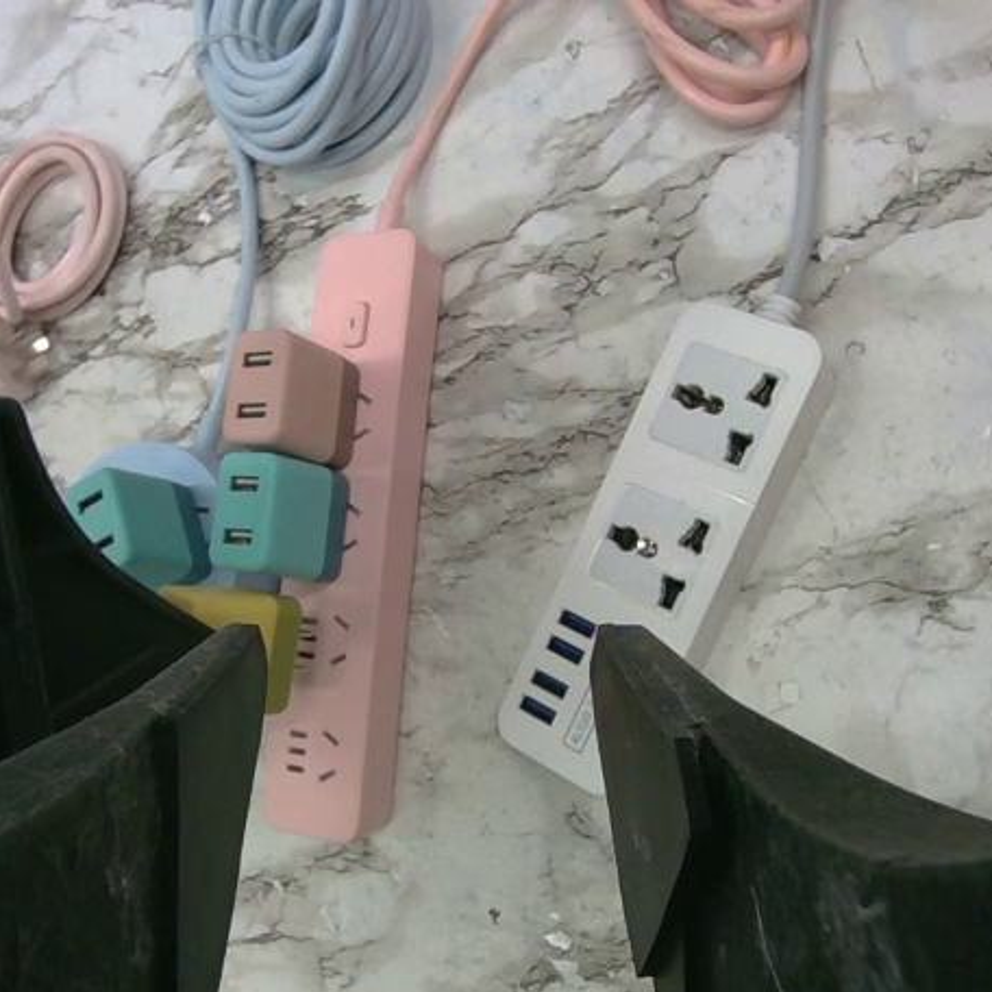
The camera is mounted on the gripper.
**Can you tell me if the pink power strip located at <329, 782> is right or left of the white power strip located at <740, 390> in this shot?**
left

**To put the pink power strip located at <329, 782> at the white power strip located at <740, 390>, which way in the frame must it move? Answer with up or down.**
up

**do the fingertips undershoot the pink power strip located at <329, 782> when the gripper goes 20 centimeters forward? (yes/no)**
no

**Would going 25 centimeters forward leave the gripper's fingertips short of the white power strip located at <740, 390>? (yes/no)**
no

